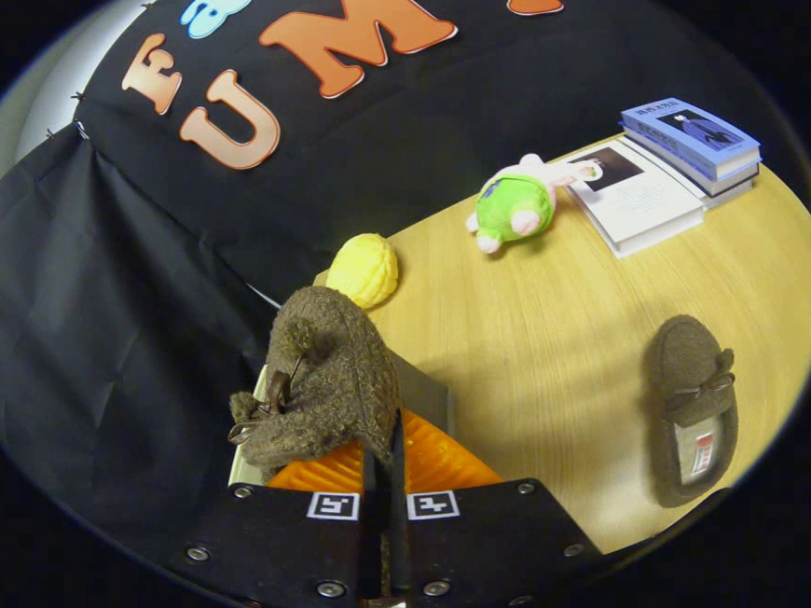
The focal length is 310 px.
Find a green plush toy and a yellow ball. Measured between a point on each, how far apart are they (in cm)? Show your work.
Green plush toy: pixel (517, 204), depth ≈ 37.3 cm
Yellow ball: pixel (364, 269), depth ≈ 55.1 cm
Difference in the image plane ≈ 23.6 cm
Depth difference = 55.1 − 37.3 = 17.8 cm
Straight-line distance = √(difference in the image plane² + depth difference²) = √(23.6² + 17.8²) = 29.6 cm
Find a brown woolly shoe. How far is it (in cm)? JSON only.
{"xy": [326, 375], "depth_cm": 12.8}
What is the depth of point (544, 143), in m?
0.553
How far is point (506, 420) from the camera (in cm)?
28.9
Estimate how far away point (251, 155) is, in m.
0.709
